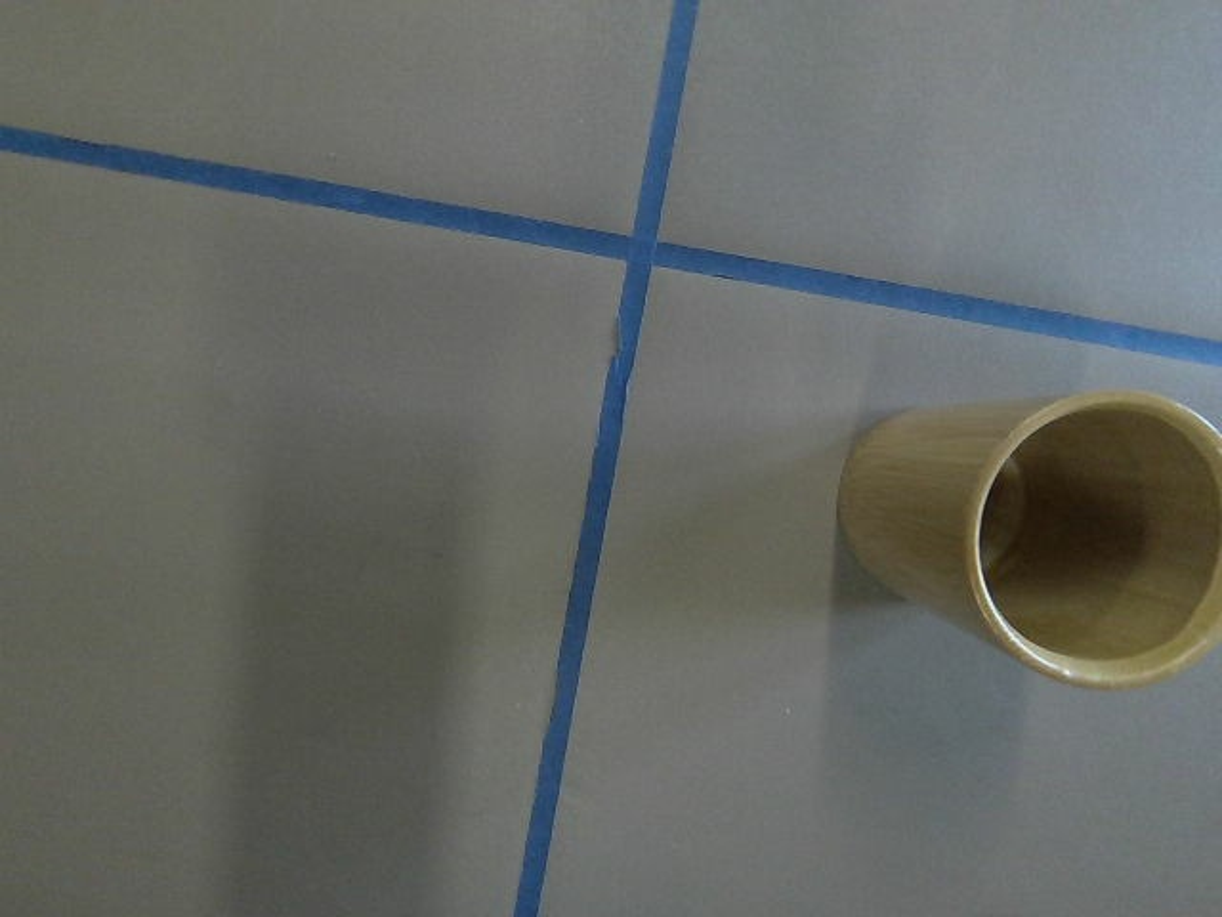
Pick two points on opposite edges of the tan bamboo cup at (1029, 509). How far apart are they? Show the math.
Actual span ≈ 7.3 cm
Endpoints: (1029, 402), (1029, 663)
Span in the image = 663 - 402 = 261 px
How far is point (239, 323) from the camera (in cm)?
36.2
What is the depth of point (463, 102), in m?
0.361
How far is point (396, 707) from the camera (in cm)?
37.1
